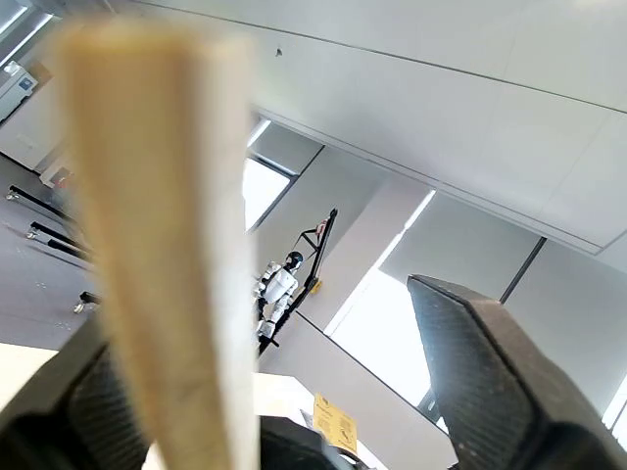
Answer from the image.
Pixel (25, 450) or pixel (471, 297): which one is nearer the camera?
pixel (25, 450)
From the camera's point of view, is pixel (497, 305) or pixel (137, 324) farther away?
pixel (497, 305)
